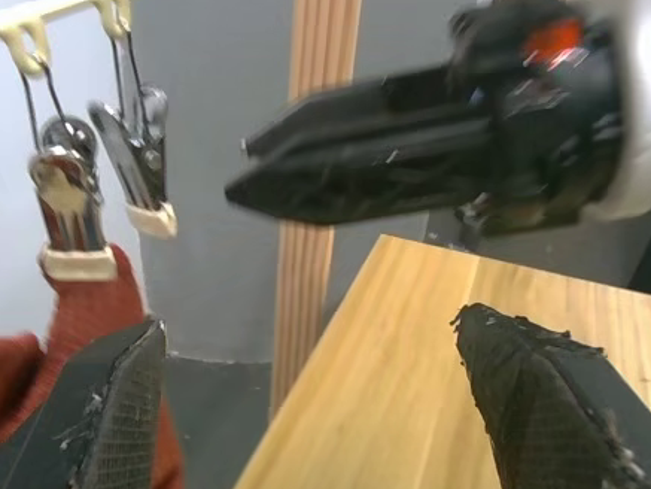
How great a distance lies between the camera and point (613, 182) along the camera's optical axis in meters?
0.162

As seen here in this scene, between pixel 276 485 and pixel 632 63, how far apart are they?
0.243m

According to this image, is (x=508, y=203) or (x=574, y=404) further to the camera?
(x=508, y=203)

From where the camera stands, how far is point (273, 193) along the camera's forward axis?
0.158 meters

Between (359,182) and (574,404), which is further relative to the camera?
(359,182)

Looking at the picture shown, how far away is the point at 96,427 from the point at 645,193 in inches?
5.83

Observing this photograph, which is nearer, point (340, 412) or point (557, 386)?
point (557, 386)

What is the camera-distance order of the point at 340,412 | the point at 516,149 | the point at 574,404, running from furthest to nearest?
1. the point at 340,412
2. the point at 516,149
3. the point at 574,404

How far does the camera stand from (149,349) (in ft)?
0.295

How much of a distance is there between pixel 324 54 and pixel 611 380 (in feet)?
1.207

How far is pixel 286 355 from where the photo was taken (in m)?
0.539

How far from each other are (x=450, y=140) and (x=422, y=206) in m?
0.020

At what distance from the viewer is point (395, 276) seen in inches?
19.10

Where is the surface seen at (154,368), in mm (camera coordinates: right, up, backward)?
(-28, -20, -91)

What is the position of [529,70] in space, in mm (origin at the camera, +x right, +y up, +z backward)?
(50, 42, -152)

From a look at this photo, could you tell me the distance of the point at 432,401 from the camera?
36.1 centimetres

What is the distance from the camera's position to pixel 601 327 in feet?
1.490

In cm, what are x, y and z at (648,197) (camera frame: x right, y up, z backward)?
(8.3, 1.2, -16.1)

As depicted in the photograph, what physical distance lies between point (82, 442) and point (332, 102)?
14.1cm

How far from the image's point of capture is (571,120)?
151 millimetres

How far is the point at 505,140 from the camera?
152 mm

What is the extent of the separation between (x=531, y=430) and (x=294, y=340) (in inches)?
17.70

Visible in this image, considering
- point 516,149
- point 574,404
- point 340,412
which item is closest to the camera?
point 574,404
